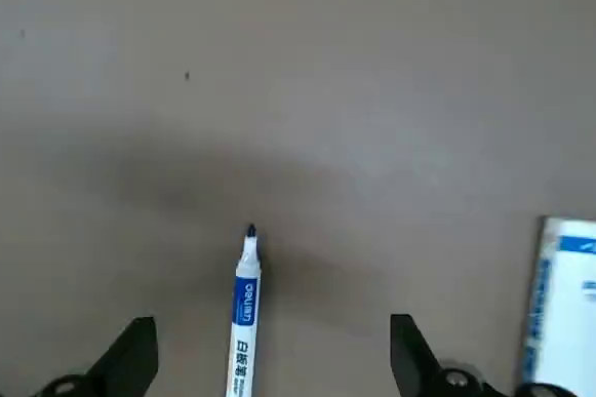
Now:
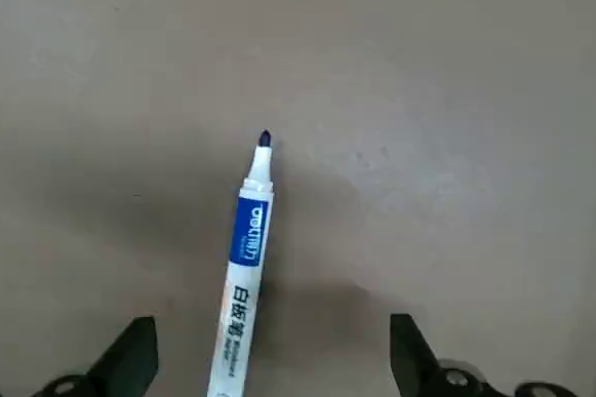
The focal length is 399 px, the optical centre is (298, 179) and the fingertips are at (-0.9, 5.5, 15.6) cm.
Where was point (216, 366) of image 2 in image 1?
out of view
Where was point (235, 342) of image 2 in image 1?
[241, 380]
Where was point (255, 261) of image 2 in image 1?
[251, 321]
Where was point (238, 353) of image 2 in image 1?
[244, 388]
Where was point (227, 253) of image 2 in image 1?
[230, 315]
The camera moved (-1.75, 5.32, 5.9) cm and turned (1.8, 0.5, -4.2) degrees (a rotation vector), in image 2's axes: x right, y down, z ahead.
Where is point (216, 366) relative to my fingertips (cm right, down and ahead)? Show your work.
In image 1: out of view, so can't triangulate
Depth ~ 17.0 cm
Right of the camera = (x - centre x) * depth / focal length = (216 - 298) * 17.0 / 399 = -3.5 cm
Down from the camera = (y - centre y) * depth / focal length = (366 - 179) * 17.0 / 399 = 8.0 cm
Offset = (right, down, depth) - fingertips = (-3.5, 8.0, 17.0) - (-0.9, 5.5, 15.6) = (-2.6, 2.5, 1.4) cm
Between the fingers? no
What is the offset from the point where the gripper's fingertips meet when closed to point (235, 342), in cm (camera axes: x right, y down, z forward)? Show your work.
In image 1: (241, 380)
Lens distortion: small
With the camera's turn undone = (241, 380) rotated by (-1.8, -0.5, 4.2) degrees = (221, 391)
Disparity in y = 391 - 342 = 49 px
Pixels from centre = 391 - 179 = 212 px
Depth = (focal length * move down - pixels from centre * move ahead) / disparity = (399 * 5.32 - 212 * 5.9) / 49 = (2122.68 - 1250.8) / 49 = 871.88 / 49 = 17.8 cm
Right of the camera = (x - centre x) * depth / focal length = (235 - 298) * 17.8 / 399 = -2.8 cm
Down from the camera = (y - centre y) * depth / focal length = (342 - 179) * 17.8 / 399 = 7.3 cm
Offset = (right, down, depth) - fingertips = (-2.8, 7.3, 17.8) - (-0.9, 5.5, 15.6) = (-1.9, 1.8, 2.2) cm
Between the fingers? no
